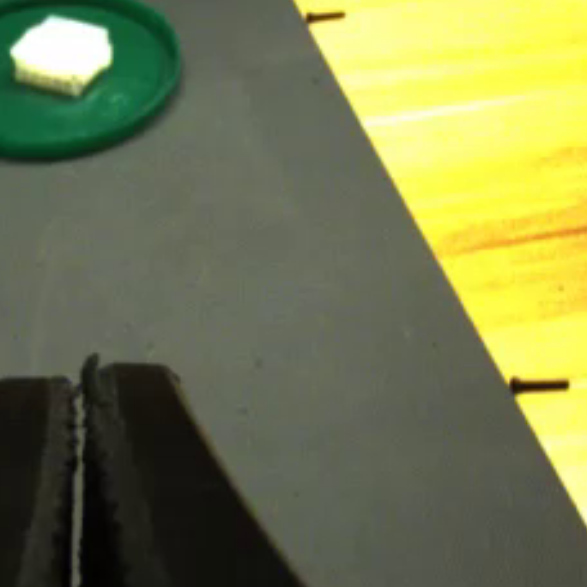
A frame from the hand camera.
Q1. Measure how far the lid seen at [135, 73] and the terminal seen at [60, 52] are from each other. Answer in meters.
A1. I get 0.021 meters.

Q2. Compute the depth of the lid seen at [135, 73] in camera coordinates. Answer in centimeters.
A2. The lid seen at [135, 73] sits about 42.1 centimeters away.

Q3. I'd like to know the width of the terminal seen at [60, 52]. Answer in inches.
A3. I'd put it at 1.0 inches.

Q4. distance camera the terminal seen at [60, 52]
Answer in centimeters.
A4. It's roughly 42.2 centimeters from the lens.

